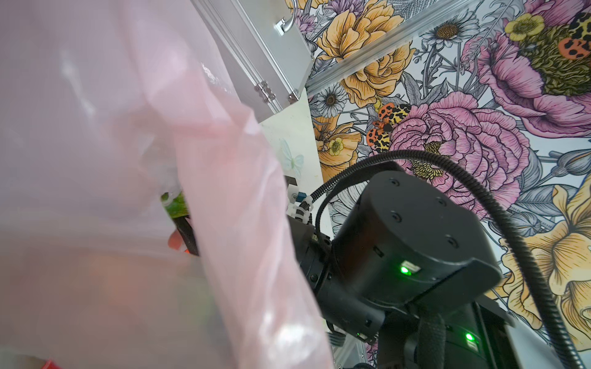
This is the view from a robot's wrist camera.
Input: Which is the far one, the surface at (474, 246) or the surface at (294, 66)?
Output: The surface at (294, 66) is farther.
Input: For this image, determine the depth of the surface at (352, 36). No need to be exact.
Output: About 64 cm.
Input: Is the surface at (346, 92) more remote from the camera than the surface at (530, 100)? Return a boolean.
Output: true
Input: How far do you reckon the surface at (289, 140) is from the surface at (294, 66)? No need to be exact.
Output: The distance is about 26 cm.
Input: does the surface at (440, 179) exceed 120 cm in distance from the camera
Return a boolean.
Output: false
